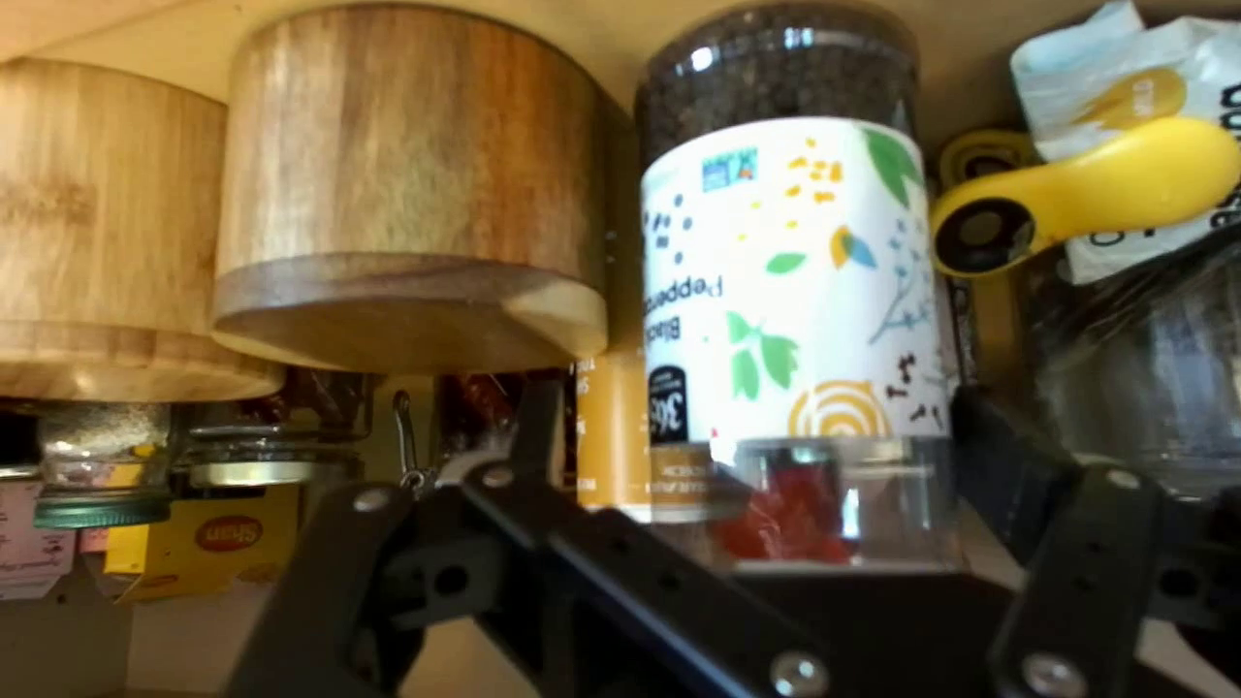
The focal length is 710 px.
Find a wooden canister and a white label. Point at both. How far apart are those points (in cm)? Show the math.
Wooden canister: pixel (411, 260), depth ≈ 14.0 cm
White label: pixel (795, 355), depth ≈ 13.8 cm
Difference in the image plane ≈ 7.7 cm
Depth difference = 14.0 - 13.8 = 0.2 cm
Straight-line distance = √(difference in the image plane² + depth difference²) = √(7.7² + 0.2²) = 7.7 cm
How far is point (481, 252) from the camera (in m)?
0.144
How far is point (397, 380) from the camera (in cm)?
32.8
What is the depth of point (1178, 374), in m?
0.224
